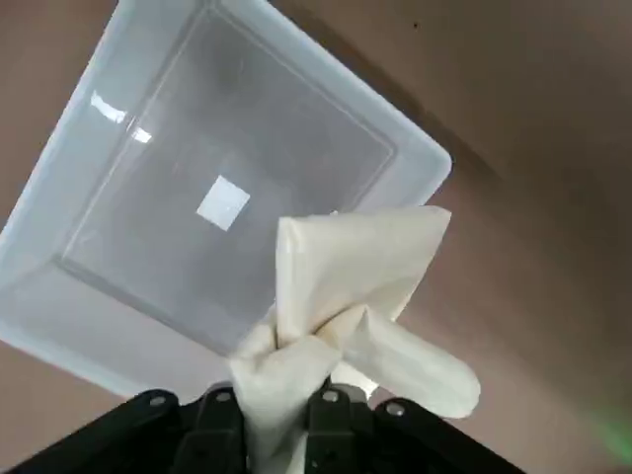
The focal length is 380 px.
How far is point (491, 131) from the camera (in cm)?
37.0
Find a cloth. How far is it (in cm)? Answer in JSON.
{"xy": [350, 269], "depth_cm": 17.4}
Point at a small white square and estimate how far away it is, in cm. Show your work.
Location: (224, 201)
Endpoints: (211, 221), (235, 184)
Apparent span = sqrt((235 - 211)**2 + (221 - 184)**2) = 44 px
Physical span ~ 4.5 cm
Distance = focal length * physical span / apparent span = 380 * 4.5 / 44 = 38.9 cm
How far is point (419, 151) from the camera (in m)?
0.310
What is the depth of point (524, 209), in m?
0.399
